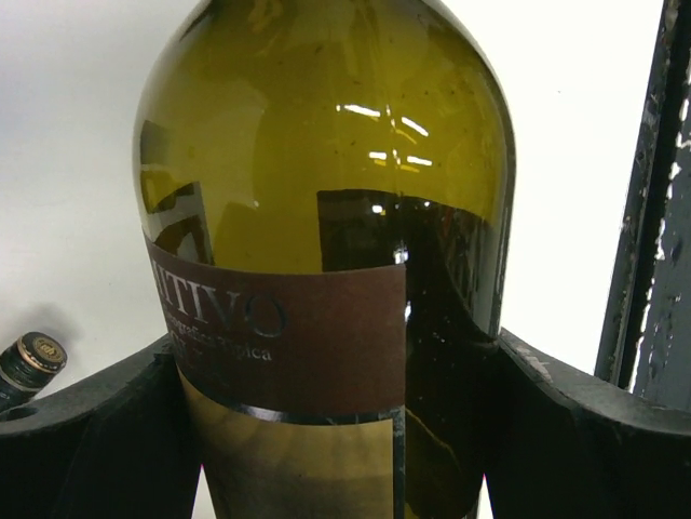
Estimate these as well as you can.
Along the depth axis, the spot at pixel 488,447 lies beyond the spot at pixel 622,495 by 5 cm.
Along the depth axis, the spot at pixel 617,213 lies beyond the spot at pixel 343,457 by 19 cm.
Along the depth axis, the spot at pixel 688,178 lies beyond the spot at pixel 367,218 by 20 cm.
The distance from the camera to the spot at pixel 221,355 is 8 cm.
